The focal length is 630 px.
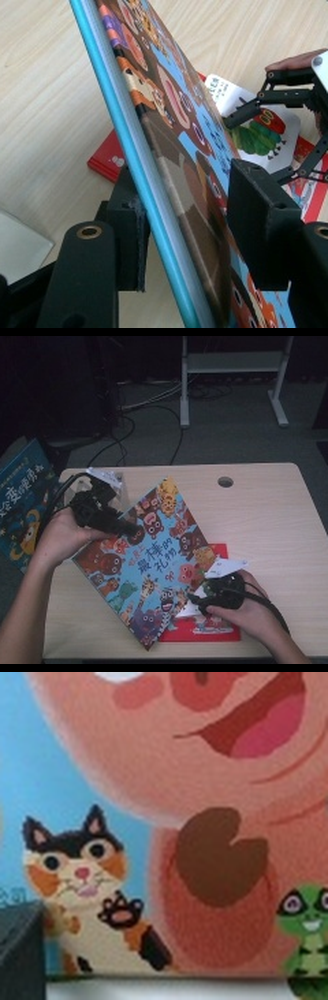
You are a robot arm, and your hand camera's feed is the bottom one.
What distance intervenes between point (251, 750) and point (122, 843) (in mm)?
21

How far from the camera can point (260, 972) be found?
0.097 m

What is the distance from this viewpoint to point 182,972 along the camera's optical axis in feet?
0.317

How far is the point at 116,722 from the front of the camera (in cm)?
8.1

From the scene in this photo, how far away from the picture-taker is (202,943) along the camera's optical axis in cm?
8.9

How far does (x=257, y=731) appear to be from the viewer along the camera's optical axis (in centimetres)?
8.0

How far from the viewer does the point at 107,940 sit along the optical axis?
0.090 m

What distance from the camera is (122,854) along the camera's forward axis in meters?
0.086

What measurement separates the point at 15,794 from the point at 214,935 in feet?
0.110

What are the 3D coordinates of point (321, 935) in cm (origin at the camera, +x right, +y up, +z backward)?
(2.3, -1.4, -8.8)

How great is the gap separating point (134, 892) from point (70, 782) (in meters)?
0.017

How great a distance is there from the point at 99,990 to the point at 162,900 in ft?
0.073

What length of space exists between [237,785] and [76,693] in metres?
0.023

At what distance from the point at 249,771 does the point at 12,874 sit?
36 mm

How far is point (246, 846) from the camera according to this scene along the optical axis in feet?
0.279

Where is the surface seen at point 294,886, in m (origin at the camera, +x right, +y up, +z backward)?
(0.018, -0.007, -0.086)

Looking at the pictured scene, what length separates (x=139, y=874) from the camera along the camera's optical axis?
0.087 meters

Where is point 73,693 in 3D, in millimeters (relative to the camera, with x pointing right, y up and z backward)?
(-11, 18, -80)
